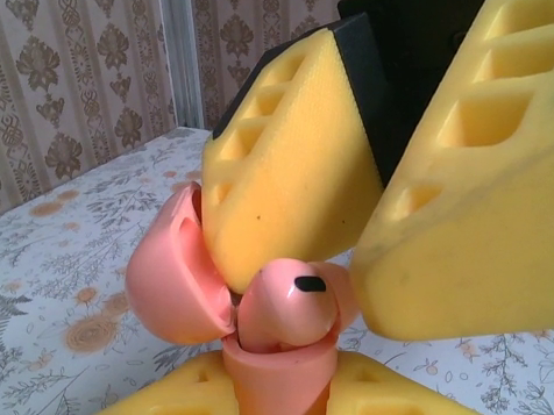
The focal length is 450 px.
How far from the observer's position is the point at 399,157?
13.1cm

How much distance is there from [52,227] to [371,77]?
0.521 m

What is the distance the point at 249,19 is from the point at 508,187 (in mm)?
798

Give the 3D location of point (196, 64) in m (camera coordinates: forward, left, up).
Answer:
(0.863, 0.154, 0.272)

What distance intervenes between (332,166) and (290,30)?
0.703 meters

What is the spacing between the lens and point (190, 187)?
0.100 m

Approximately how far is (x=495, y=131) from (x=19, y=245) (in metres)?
0.552

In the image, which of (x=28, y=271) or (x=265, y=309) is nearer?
(x=265, y=309)

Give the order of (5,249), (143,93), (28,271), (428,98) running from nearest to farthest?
1. (428,98)
2. (28,271)
3. (5,249)
4. (143,93)

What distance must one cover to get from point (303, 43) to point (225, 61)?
76.9 cm

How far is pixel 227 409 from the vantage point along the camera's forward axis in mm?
67

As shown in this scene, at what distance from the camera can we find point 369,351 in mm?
358

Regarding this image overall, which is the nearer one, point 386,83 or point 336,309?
point 336,309

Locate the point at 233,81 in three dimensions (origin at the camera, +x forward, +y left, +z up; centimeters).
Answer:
(85.1, 8.2, 23.5)

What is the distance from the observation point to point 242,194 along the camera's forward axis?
0.090m

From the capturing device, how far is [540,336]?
0.368 m

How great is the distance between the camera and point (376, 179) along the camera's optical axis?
0.123m

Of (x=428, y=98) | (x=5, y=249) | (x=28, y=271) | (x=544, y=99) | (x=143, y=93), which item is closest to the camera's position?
(x=544, y=99)

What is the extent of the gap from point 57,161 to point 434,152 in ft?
2.344

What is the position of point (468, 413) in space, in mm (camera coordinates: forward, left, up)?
(65, -28, -30)

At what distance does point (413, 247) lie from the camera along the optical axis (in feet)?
0.193

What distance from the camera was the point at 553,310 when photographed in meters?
0.061

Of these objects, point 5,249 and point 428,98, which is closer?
point 428,98
